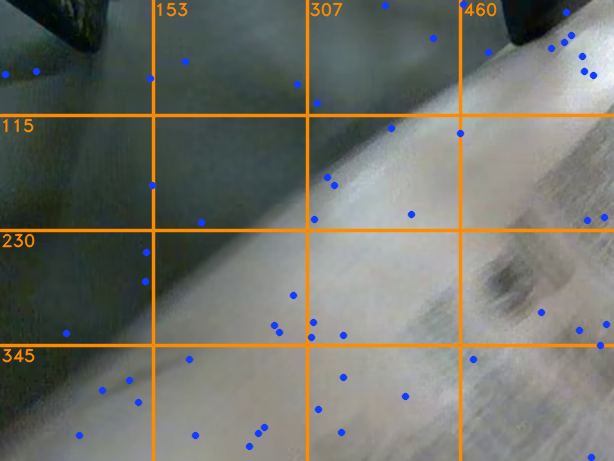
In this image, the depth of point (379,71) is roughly 12.7 cm.
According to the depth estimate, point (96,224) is 9.2 cm from the camera.
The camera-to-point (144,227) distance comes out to 9.5 cm.
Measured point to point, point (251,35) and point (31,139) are 4.7 cm apart.
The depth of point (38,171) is 9.1 cm.
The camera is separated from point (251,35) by 11.6 cm.
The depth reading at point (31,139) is 9.2 cm.
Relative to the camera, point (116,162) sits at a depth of 9.7 cm.
